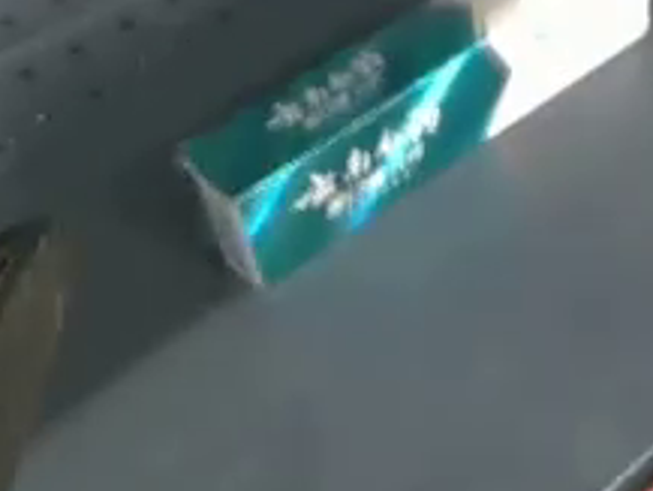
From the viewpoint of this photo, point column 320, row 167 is 35.9cm away.
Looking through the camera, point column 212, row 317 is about 36.5cm away.
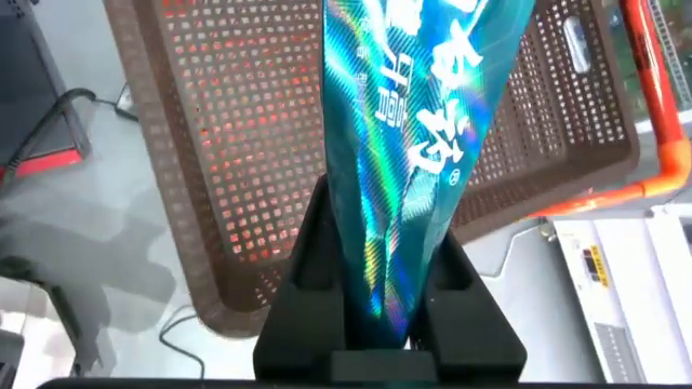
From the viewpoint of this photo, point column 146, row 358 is 92.5cm away.
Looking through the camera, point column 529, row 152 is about 47.0cm away.
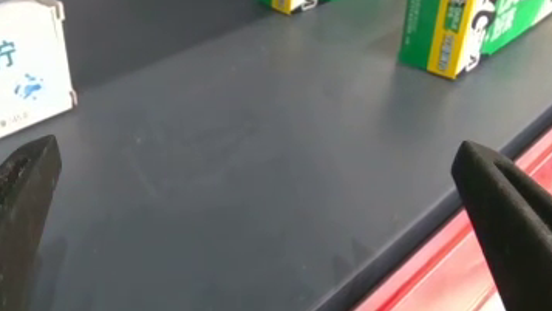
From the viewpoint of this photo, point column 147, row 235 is 19.5cm away.
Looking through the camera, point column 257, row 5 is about 34.6cm away.
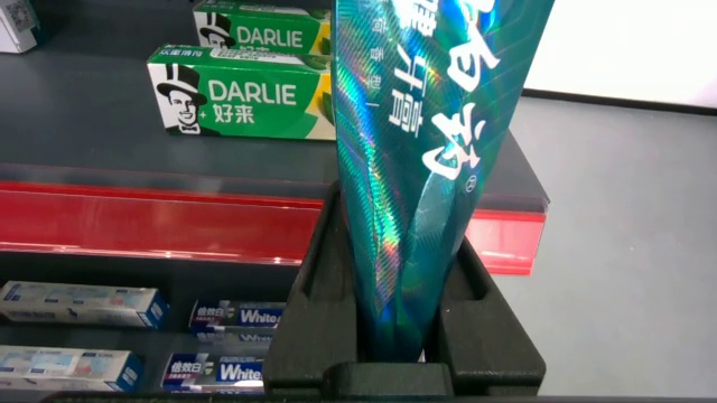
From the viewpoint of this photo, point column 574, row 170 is 178.3cm away.
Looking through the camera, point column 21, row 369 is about 48.0cm away.
